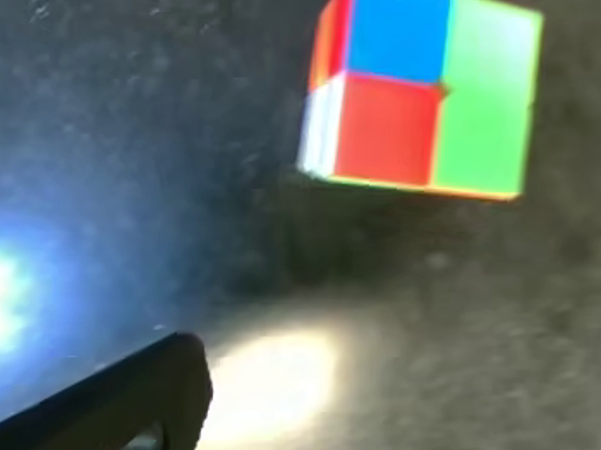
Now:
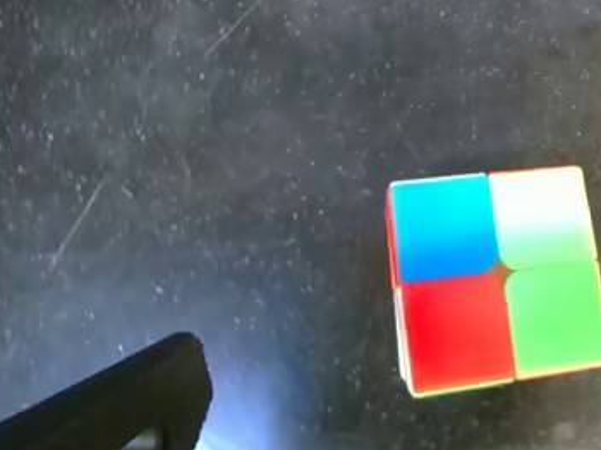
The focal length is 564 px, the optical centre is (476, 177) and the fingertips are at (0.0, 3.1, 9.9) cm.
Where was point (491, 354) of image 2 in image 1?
[411, 160]
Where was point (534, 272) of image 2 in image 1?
[471, 99]
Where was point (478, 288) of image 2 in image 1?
[416, 98]
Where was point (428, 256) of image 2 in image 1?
[377, 51]
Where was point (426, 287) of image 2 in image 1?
[367, 81]
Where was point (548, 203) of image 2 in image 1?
[501, 40]
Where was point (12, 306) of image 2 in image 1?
out of view
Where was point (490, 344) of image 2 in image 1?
[412, 151]
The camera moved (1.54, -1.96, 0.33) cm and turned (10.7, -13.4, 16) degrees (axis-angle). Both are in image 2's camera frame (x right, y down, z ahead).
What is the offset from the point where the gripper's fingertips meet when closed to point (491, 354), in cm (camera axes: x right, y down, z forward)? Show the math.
In image 1: (411, 160)
Lens distortion: small
With the camera's turn undone = (411, 160) rotated by (-10.7, 13.4, -16) degrees = (555, 266)
Disparity in y = 266 − 354 = -88 px
Pixels from centre = 266 − 177 = 89 px
Depth = (focal length × move down − pixels from centre × move ahead) ÷ disparity = (564 × (-1.96) − 89 × 0.33) ÷ (-88) = (-1105.44 − 29.37) ÷ (-88) = -1134.81 ÷ (-88) = 12.9 cm
Right of the camera = (x − centre x) × depth ÷ focal length = (491 − 476) × 12.9 ÷ 564 = 0.3 cm
Down from the camera = (y − centre y) × depth ÷ focal length = (354 − 177) × 12.9 ÷ 564 = 4.0 cm
Offset = (right, down, depth) − fingertips = (0.3, 4.0, 12.9) − (0.0, 3.1, 9.9) = (0.3, 0.9, 3.0) cm
Between the fingers? no
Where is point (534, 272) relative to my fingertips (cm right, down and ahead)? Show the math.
In image 1: (471, 99)
Lens distortion: small
With the camera's turn undone = (471, 99) rotated by (-10.7, 13.4, -16) degrees = (596, 189)
Disparity in y = 189 − 272 = -83 px
Pixels from centre = 189 − 177 = 12 px
Depth = (focal length × move down − pixels from centre × move ahead) ÷ disparity = (564 × (-1.96) − 12 × 0.33) ÷ (-83) = (-1105.44 − 3.96) ÷ (-83) = -1109.4 ÷ (-83) = 13.4 cm
Right of the camera = (x − centre x) × depth ÷ focal length = (534 − 476) × 13.4 ÷ 564 = 1.4 cm
Down from the camera = (y − centre y) × depth ÷ focal length = (272 − 177) × 13.4 ÷ 564 = 2.3 cm
Offset = (right, down, depth) − fingertips = (1.4, 2.3, 13.4) − (0.0, 3.1, 9.9) = (1.4, -0.8, 3.5) cm
Between the fingers? no
